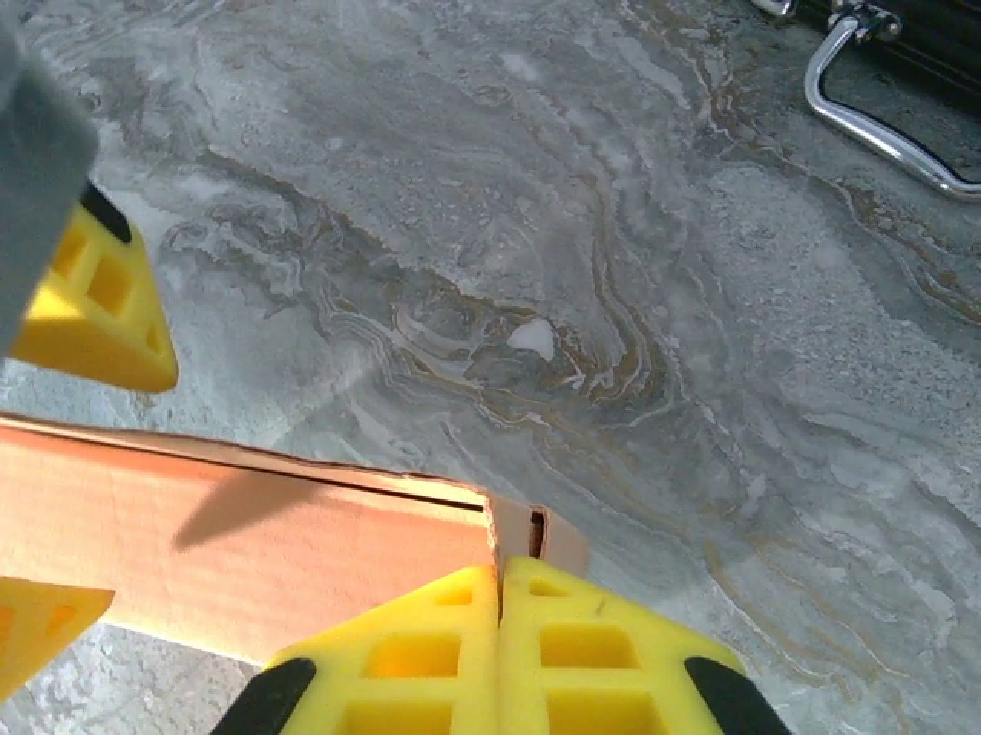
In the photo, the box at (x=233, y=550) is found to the left of the gripper.
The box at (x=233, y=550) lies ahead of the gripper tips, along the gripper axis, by 28 millimetres.
